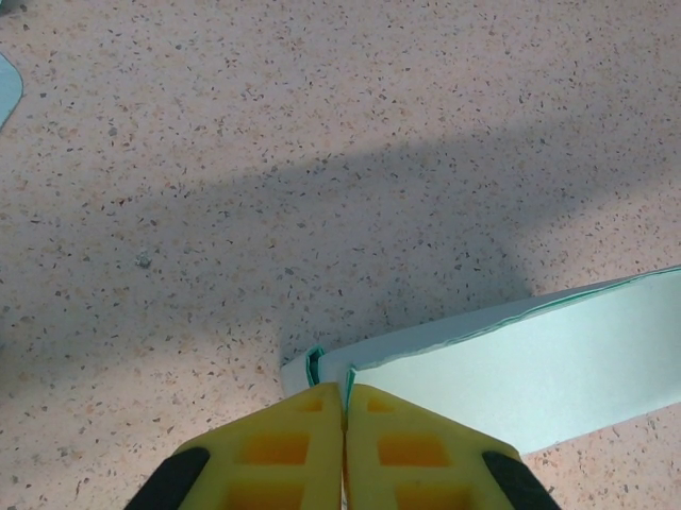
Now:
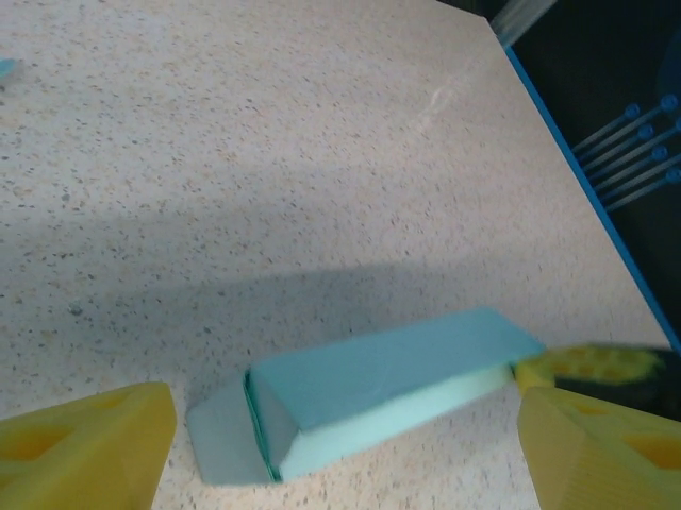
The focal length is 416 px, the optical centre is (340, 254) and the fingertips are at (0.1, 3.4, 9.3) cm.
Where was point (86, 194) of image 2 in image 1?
[134, 125]
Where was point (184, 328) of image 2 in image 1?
[263, 272]
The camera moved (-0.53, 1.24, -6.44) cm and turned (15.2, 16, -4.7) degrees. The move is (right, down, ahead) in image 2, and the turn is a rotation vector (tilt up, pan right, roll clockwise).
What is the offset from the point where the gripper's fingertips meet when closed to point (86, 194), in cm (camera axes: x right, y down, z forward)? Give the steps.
Same point in image 1: (134, 125)
Lens distortion: small
Without the rotation = (134, 125) rotated by (-15.2, -16, 4.7) degrees = (-11, 203)
Parallax in x = -11 − 86 = -97 px
Pixels from centre = -11 − 340 = -351 px
Depth = (focal length × move right − pixels from centre × move ahead) ÷ parallax = (416 × (-0.53) − (-351) × (-6.44)) ÷ (-97) = (-220.48 − 2260.44) ÷ (-97) = -2480.92 ÷ (-97) = 25.6 cm
Right of the camera ≈ -15.8 cm
Down from the camera ≈ -3.7 cm
From the fingertips = (right, down, depth) − fingertips = (-15.8, -3.7, 25.6) − (0.1, 3.4, 9.3) = (-15.9, -7.1, 16.3) cm
Between the fingers? no
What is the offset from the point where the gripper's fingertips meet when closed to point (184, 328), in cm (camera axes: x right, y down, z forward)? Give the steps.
Same point in image 1: (263, 272)
Lens distortion: small
Without the rotation = (263, 272) rotated by (-15.2, -16, 4.7) degrees = (118, 382)
Parallax in x = 118 − 184 = -66 px
Pixels from centre = 118 − 340 = -222 px
Depth = (focal length × move right − pixels from centre × move ahead) ÷ parallax = (416 × (-0.53) − (-222) × (-6.44)) ÷ (-66) = (-220.48 − 1429.68) ÷ (-66) = -1650.16 ÷ (-66) = 25.0 cm
Right of the camera = (x − centre x) × depth ÷ focal length = (184 − 340) × 25.0 ÷ 416 = -9.4 cm
Down from the camera = (y − centre y) × depth ÷ focal length = (328 − 254) × 25.0 ÷ 416 = 4.4 cm
From the fingertips = (right, down, depth) − fingertips = (-9.4, 4.4, 25.0) − (0.1, 3.4, 9.3) = (-9.5, 1.0, 15.7) cm
Between the fingers? no
